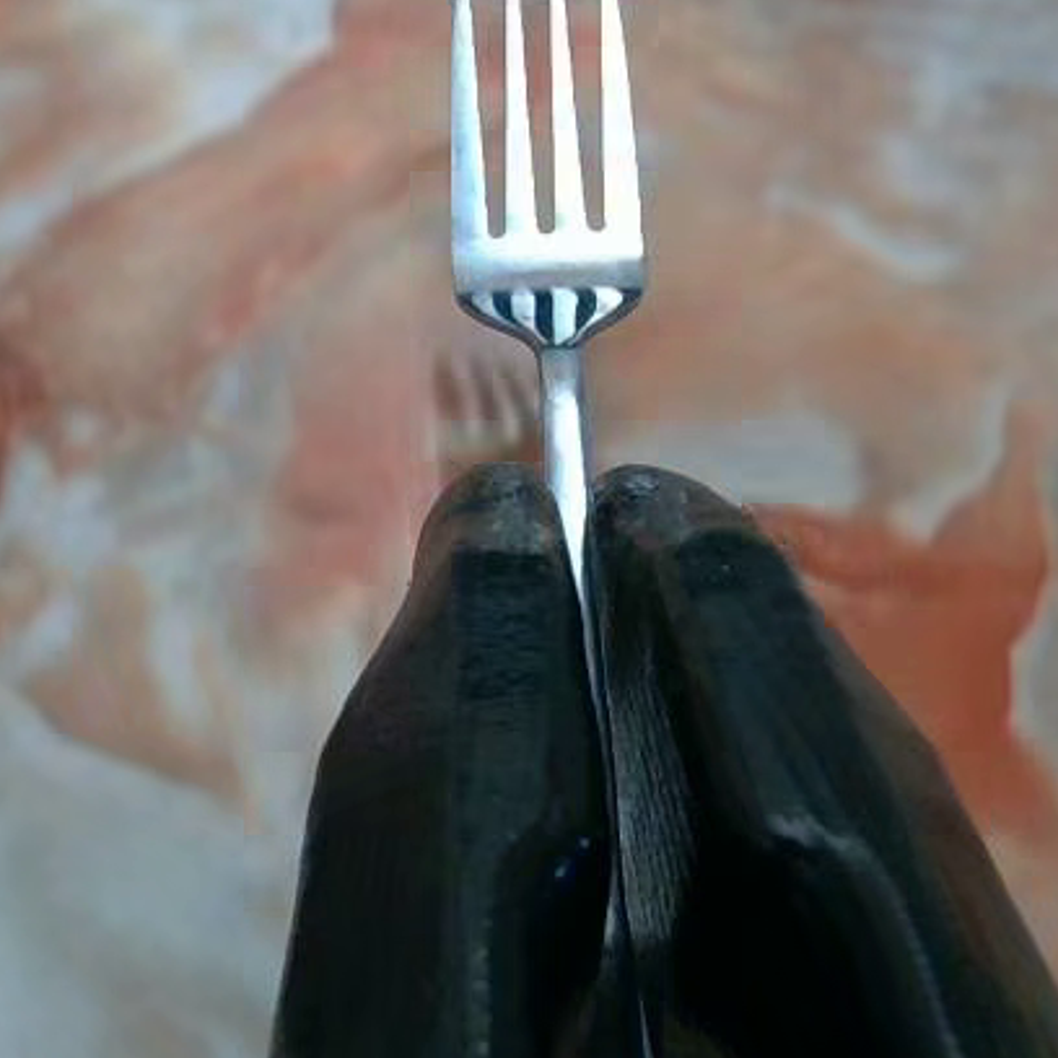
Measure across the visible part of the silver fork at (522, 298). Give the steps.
Real span ≈ 2.3 cm
Edges: (457, 298), (639, 298)
Span in the image = 639 - 457 = 182 px
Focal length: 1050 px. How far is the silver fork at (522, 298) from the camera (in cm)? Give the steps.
Distance from the camera = focal length · real span / span in the image = 1050 · 2.3 / 182 = 13.3 cm
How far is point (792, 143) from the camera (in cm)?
19.7
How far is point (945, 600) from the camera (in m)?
0.137
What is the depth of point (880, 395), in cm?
15.9
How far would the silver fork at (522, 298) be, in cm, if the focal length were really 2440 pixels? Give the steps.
Distance from the camera = focal length · real span / span in the image = 2440 · 2.3 / 182 = 30.8 cm
